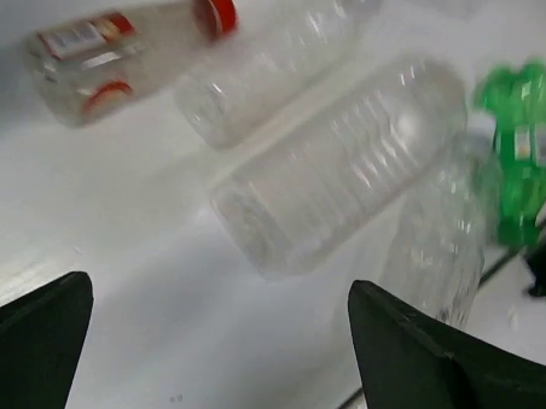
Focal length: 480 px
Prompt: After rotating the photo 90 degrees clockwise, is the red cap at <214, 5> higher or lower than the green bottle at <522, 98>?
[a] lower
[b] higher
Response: [b]

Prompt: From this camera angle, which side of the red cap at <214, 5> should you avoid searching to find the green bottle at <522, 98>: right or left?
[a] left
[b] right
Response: [a]

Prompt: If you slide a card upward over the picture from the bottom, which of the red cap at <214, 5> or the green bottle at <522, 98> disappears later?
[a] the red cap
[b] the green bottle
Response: [a]

